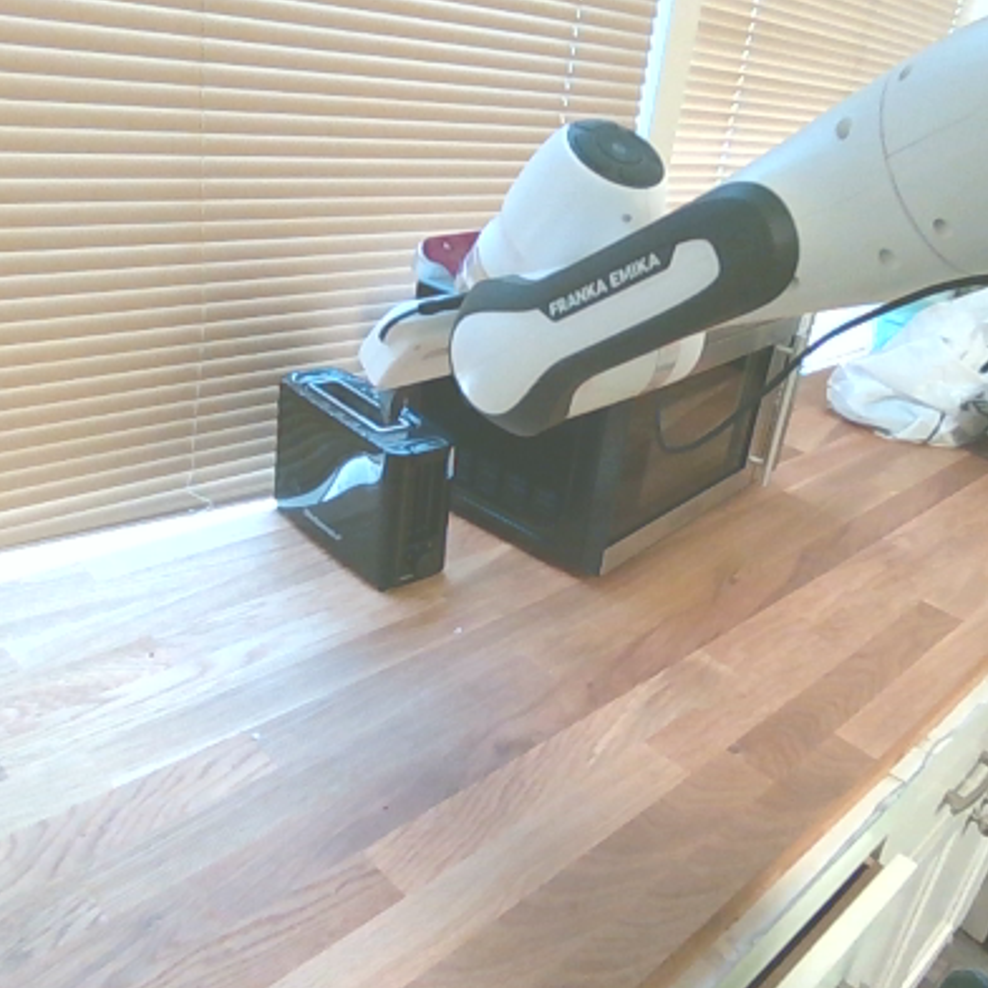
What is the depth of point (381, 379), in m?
0.765
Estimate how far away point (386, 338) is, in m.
0.738
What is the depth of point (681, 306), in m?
0.509
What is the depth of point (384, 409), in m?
0.878
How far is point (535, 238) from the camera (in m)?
0.671
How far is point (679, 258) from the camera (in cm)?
50.4
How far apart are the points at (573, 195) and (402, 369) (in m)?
0.205
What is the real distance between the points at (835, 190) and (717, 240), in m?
0.059
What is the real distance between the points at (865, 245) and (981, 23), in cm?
10.1
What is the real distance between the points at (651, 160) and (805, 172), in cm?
19.7
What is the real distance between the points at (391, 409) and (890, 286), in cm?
48.7
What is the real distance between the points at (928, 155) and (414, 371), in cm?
44.7
